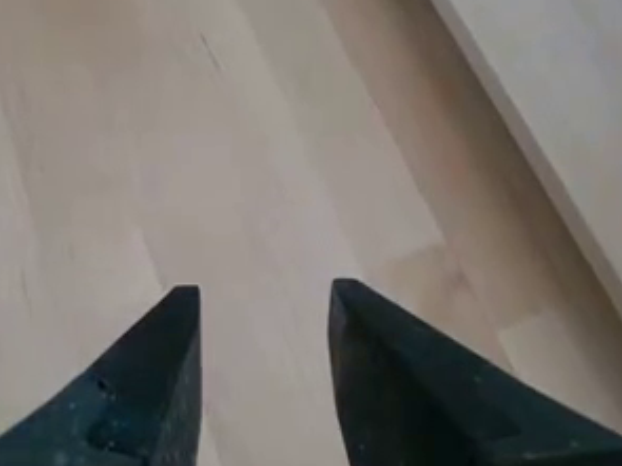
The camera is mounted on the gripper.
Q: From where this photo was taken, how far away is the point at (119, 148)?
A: 0.331m
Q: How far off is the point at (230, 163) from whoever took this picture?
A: 0.342m
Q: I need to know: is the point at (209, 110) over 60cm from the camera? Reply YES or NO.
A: NO
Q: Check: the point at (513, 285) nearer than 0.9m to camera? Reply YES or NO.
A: YES
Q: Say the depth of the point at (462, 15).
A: 0.357m
